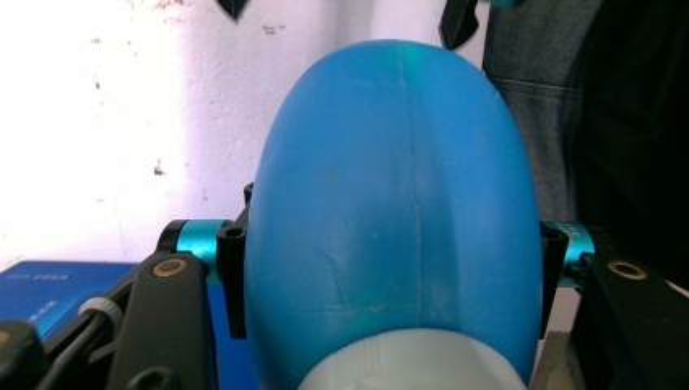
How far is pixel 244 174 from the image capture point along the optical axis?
291 millimetres

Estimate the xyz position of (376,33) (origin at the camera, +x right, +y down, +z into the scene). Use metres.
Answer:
(0.023, -0.120, 0.261)

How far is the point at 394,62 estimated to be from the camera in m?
0.076

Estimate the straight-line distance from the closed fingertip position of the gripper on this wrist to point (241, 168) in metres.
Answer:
0.202

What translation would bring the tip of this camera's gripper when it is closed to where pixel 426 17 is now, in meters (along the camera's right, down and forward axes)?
(0.051, -0.139, 0.145)

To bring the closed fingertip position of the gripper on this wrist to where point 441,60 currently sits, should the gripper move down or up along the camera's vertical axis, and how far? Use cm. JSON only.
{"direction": "up", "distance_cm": 3.7}

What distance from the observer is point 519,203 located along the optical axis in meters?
0.069

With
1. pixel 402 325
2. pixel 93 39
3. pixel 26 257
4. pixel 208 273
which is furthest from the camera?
pixel 26 257

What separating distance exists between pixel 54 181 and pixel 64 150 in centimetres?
2.9

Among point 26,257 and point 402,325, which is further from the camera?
point 26,257

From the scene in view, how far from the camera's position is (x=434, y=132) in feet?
0.225

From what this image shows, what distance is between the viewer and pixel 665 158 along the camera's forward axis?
0.283 meters

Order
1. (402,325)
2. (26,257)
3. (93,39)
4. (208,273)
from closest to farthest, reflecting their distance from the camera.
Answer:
(402,325)
(208,273)
(93,39)
(26,257)

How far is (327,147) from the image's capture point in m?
0.068

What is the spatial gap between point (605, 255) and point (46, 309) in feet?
1.061

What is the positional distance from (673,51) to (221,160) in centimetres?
36.3

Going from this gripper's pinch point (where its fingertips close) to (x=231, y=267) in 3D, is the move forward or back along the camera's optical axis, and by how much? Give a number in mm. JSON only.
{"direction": "back", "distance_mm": 30}

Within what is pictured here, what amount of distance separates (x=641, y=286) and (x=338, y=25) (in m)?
0.246

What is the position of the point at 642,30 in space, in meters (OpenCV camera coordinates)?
(0.237, -0.131, 0.279)

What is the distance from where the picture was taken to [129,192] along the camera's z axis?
0.956ft

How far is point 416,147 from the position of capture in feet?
0.220

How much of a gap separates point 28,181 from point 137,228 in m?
0.090

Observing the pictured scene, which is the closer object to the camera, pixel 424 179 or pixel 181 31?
pixel 424 179

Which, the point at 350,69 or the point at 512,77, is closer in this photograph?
the point at 350,69

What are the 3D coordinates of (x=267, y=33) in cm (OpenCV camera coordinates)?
(-5.7, -11.9, 25.8)

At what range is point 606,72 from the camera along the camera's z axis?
0.301 meters

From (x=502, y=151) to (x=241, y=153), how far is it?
0.245 m
